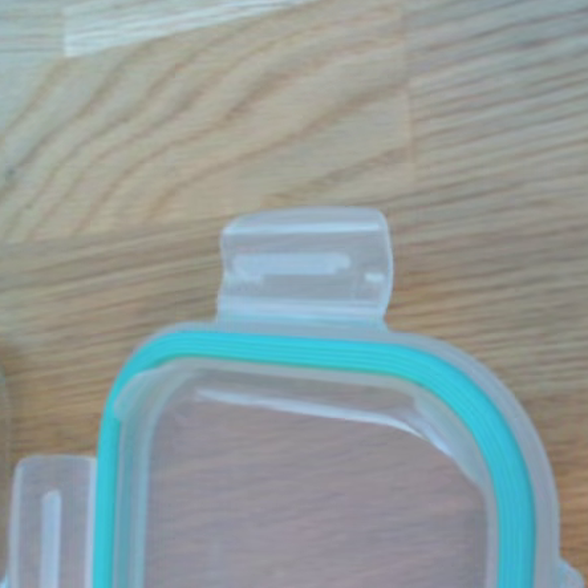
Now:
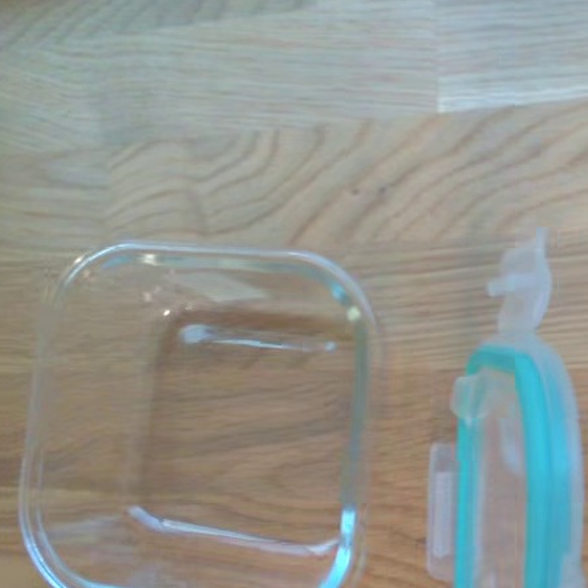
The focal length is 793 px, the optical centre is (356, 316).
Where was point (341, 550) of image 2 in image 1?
out of view
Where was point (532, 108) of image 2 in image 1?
[177, 40]
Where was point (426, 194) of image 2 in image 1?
[61, 174]
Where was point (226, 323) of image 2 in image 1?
out of view
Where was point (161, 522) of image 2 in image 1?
out of view
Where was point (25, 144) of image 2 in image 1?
out of view
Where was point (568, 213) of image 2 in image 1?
[229, 188]
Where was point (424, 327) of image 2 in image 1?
[69, 357]
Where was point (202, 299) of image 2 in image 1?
out of view
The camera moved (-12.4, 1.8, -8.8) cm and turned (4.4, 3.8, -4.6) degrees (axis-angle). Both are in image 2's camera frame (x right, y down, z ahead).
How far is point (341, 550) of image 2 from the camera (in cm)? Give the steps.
In image 1: out of view, so can't triangulate
Estimated depth ≈ 30.8 cm
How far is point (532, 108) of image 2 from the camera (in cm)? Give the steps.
In image 1: (177, 40)
Lens distortion: small
With the camera's turn undone = (177, 40) rotated by (-4.4, -3.8, 4.6) degrees = (146, 87)
Disparity in x = 146 − 532 = -386 px
Pixels from centre = 146 − 356 = -210 px
Depth = (focal length × move right − pixels from centre × move ahead) ÷ disparity = (793 × (-12.4) − (-210) × (-8.8)) ÷ (-386) = (-9833.2 − 1848) ÷ (-386) = -11681.2 ÷ (-386) = 30.3 cm
